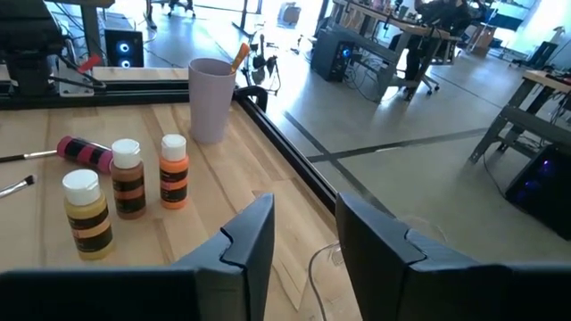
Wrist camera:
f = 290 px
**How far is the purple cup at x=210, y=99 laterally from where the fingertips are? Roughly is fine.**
About 13 centimetres left, I think.

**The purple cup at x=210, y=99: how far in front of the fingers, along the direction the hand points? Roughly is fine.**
It's 37 centimetres.

